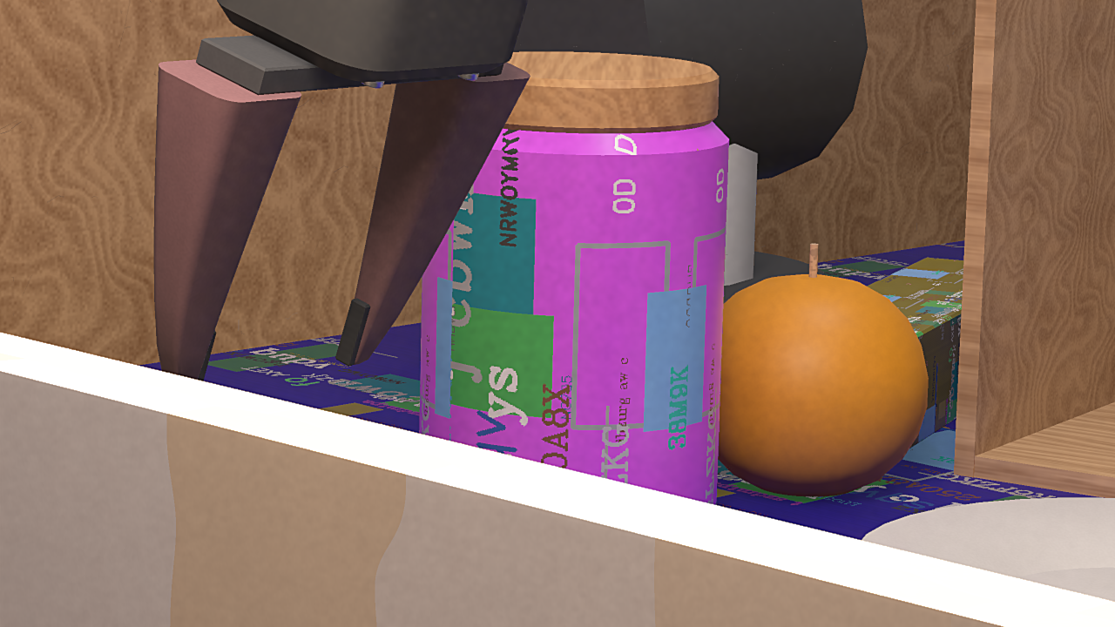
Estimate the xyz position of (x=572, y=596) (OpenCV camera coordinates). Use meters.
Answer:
(0.002, 0.039, 0.460)

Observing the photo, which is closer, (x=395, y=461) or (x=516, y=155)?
(x=395, y=461)

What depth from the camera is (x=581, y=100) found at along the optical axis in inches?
36.35

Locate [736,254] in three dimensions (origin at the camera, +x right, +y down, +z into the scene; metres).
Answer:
(0.064, -0.021, 1.210)

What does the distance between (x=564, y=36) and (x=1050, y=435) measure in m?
0.220

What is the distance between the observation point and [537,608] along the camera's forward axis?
0.465 m

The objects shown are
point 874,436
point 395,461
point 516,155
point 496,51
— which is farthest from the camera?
point 874,436

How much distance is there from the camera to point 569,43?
1.168 m

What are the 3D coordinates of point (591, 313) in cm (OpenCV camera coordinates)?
(0.9, 0.0, 93.1)

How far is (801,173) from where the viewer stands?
1668 mm

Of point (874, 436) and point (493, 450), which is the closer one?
point (493, 450)

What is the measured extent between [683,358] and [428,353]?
0.074m

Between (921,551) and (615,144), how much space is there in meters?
0.139

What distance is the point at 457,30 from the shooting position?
72.0 centimetres

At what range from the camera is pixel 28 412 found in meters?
0.542

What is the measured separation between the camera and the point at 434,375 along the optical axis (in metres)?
0.958

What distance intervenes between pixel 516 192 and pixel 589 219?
0.021 meters

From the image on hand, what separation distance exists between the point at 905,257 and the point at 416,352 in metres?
0.328

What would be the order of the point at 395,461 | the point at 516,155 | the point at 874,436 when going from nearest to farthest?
the point at 395,461
the point at 516,155
the point at 874,436

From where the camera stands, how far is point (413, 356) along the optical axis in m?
1.244

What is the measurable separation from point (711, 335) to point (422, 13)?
27.0 cm

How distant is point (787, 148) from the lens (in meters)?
1.227

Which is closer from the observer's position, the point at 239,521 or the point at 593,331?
the point at 239,521
